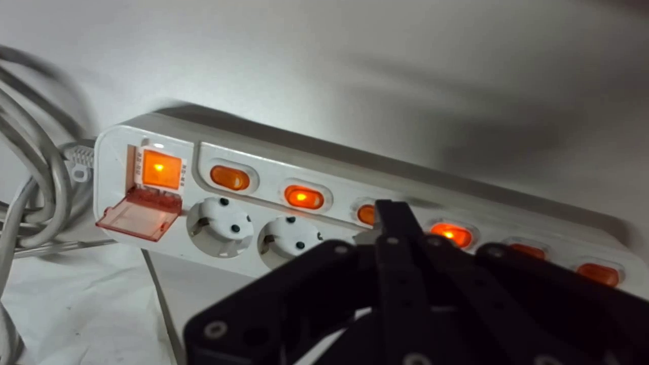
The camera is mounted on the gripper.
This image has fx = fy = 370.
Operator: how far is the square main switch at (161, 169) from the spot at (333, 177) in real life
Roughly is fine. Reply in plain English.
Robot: Straight-line distance, the spot at (333, 177) to the square main switch at (161, 169): 4 inches.
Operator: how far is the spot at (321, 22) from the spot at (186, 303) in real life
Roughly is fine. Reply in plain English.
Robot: Straight-line distance, the spot at (186, 303) to the spot at (321, 22): 9 inches.
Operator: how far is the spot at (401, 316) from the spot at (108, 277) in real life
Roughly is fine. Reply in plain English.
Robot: Straight-line distance, the spot at (108, 277) to the spot at (401, 316): 10 inches.
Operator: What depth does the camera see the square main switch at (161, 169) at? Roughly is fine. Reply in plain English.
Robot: Measured from the camera, the square main switch at (161, 169) is 8 inches away.
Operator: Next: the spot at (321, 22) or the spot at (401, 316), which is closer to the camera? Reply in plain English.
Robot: Between the spot at (321, 22) and the spot at (401, 316), the one closer to the camera is the spot at (401, 316).
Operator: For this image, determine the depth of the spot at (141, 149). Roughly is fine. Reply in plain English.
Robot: The spot at (141, 149) sits 8 inches from the camera.
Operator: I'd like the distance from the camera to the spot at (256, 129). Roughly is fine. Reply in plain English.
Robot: The spot at (256, 129) appears at a camera distance of 9 inches.
